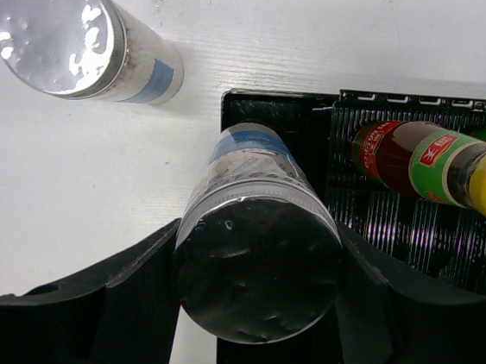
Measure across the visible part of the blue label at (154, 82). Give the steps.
Actual size ≈ 3.5 cm
Edge pixels: (138, 103), (168, 66)
Size in the image = √((168 - 138)² + (103 - 66)²) = 48 px
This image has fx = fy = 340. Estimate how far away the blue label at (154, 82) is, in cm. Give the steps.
Distance = focal length · actual size / size in the image = 340 · 3.5 / 48 = 24.8 cm
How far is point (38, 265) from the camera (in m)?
0.335
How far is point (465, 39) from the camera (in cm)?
30.6
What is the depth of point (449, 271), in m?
0.346
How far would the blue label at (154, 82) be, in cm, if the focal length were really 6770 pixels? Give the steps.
Distance = focal length · actual size / size in the image = 6770 · 3.5 / 48 = 493.6 cm
